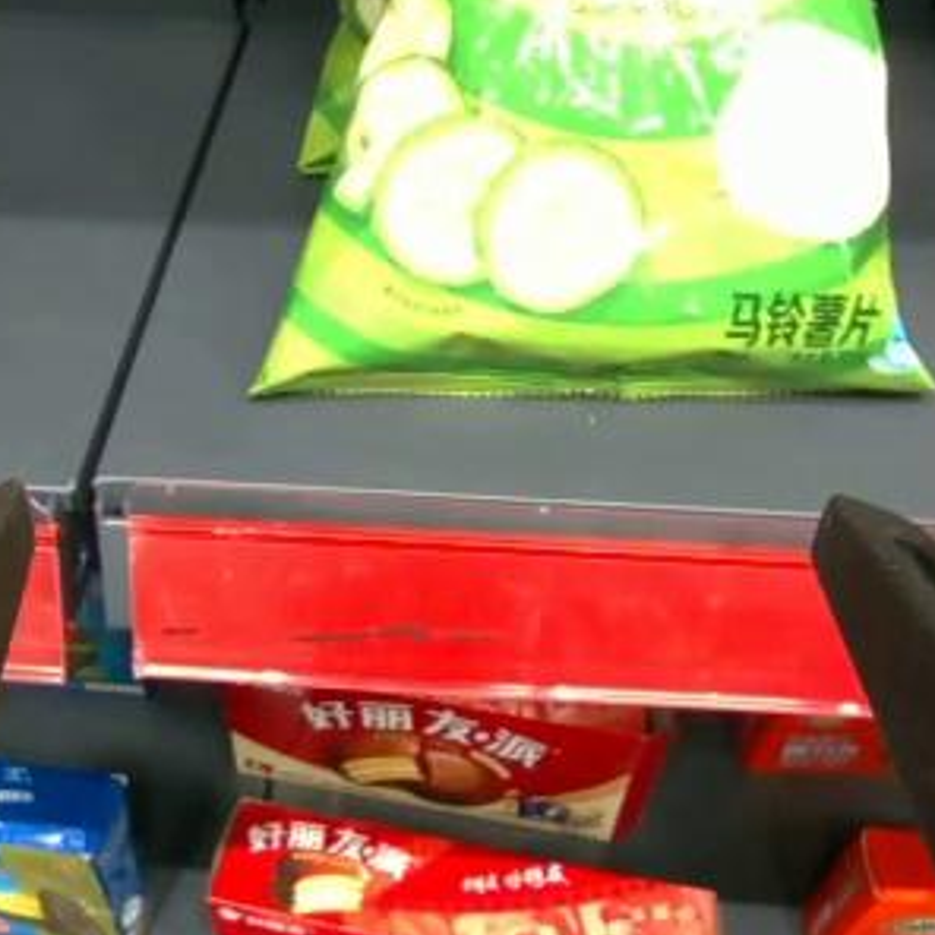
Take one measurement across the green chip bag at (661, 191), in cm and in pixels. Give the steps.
Real size ~ 13.3 cm
Edge pixels: (330, 191), (889, 191)
Size in pixels = 889 - 330 = 559 px
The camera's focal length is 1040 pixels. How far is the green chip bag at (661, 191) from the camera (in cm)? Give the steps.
Distance = focal length * real size / size in pixels = 1040 * 13.3 / 559 = 24.7 cm
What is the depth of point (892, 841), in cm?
53.7
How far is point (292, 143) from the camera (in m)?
0.373
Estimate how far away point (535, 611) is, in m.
0.248
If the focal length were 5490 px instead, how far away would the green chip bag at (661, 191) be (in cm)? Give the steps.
Distance = focal length * real size / size in pixels = 5490 * 13.3 / 559 = 130.6 cm
